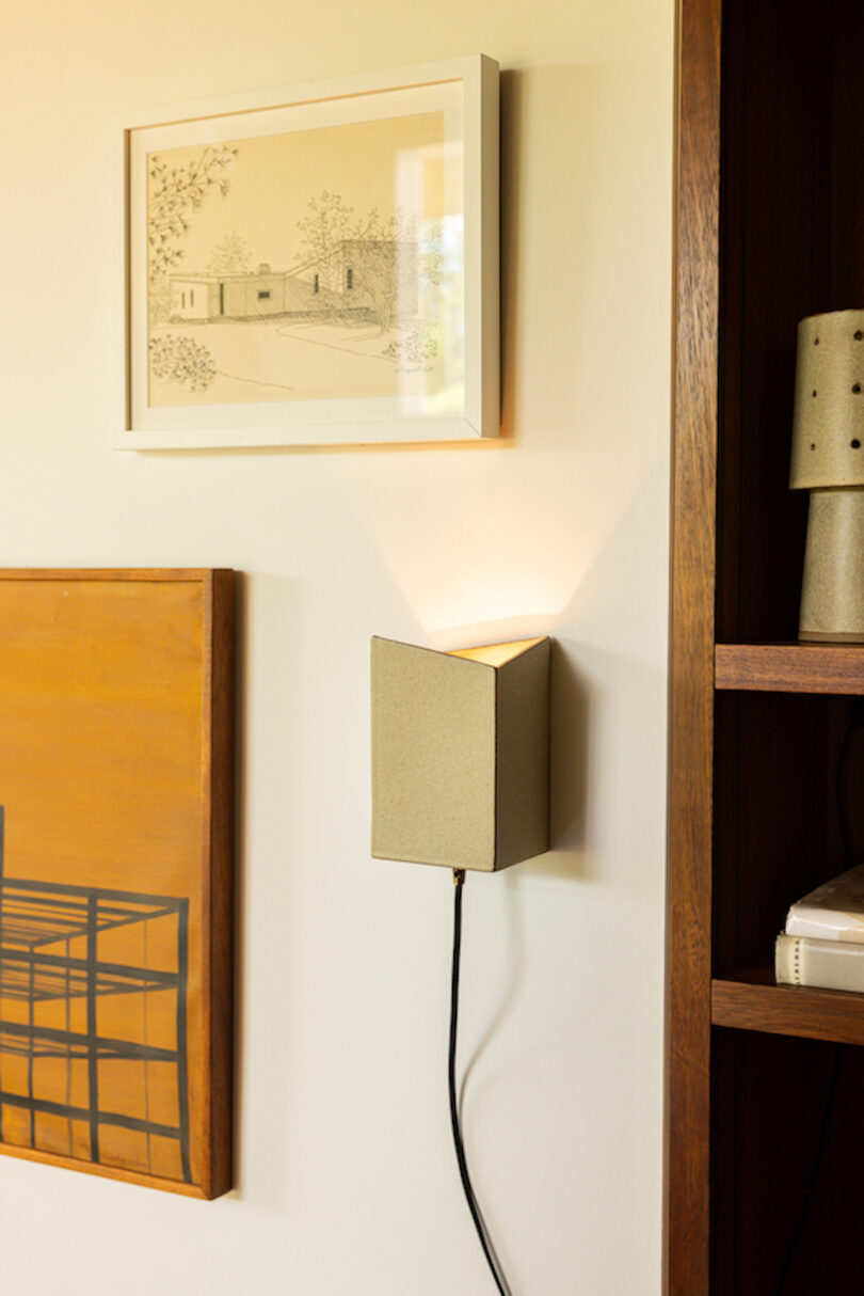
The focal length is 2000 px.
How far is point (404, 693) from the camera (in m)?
1.752
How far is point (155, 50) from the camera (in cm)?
201.3
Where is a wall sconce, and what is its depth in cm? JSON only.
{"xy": [460, 755], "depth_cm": 172.6}
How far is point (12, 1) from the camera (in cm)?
209.9
